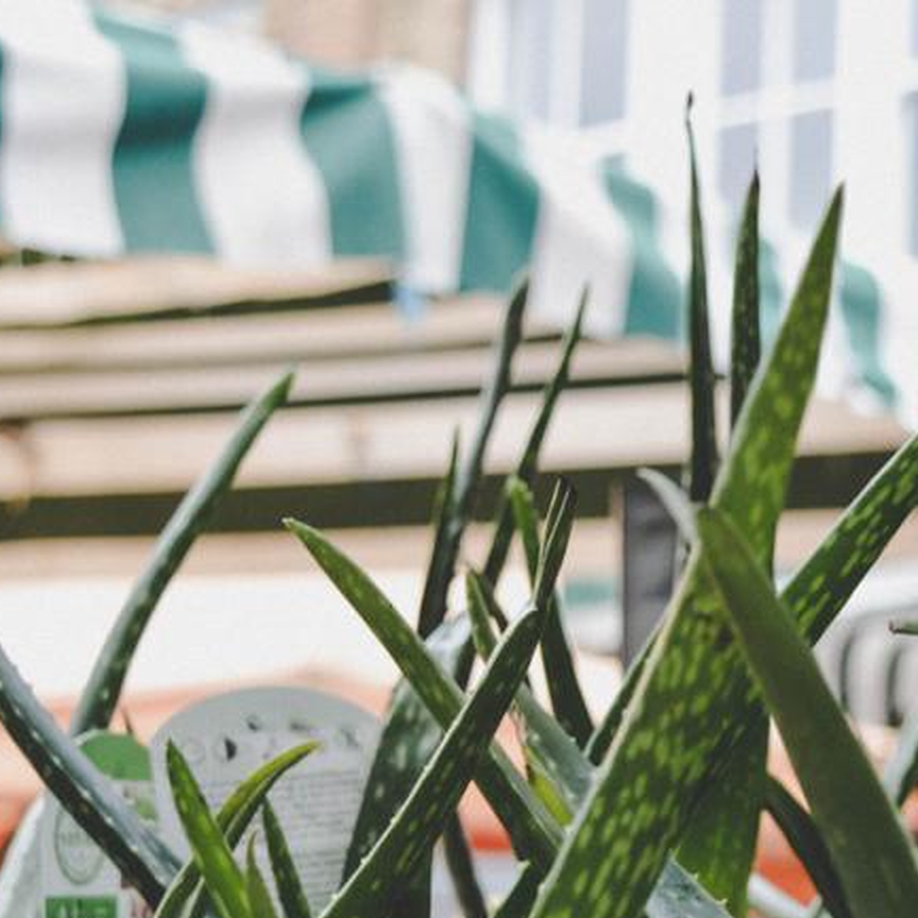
Query: Which of the two, the spotted aloe leaf at (x=620, y=813) or the green pointed leaf at (x=168, y=560), is further from the camera? Answer in a sentence.
Result: Ranking the spotted aloe leaf at (x=620, y=813) and the green pointed leaf at (x=168, y=560) by depth, the farther comes out as the green pointed leaf.
Query: Work out how far the spot at (x=895, y=902) is from the camera's viewpoint. Answer in a sentence.
Result: The photo places the spot at (x=895, y=902) at a depth of 25.3 inches.
Query: Depth reading at the plant label card at (x=71, y=902)? Answer in a sentence.
Result: The plant label card at (x=71, y=902) is at a depth of 41.1 inches.
Query: I want to know how far the spot at (x=213, y=734) is from the camera. Answer in a sentence.
Result: Measured from the camera, the spot at (x=213, y=734) is 40.0 inches away.
Query: Quick check: how far is the plant label card at (x=71, y=902) from the green pointed leaf at (x=168, y=560)? Answer in a sentence.
Result: In the real scene, the plant label card at (x=71, y=902) and the green pointed leaf at (x=168, y=560) are separated by 4.4 inches, point to point.
